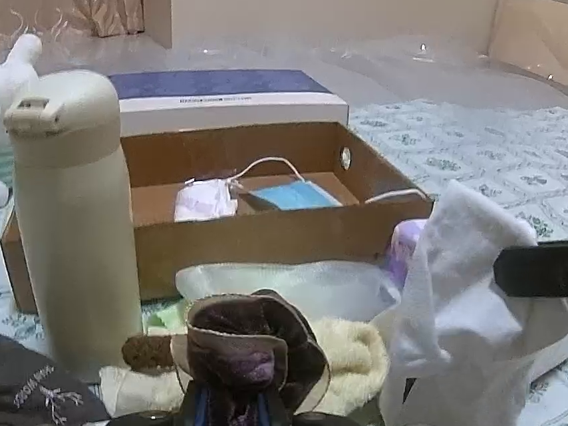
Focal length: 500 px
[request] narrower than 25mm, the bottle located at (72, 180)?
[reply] No
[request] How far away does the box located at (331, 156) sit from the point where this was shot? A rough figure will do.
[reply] About 560mm
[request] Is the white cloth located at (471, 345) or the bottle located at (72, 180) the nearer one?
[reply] The white cloth
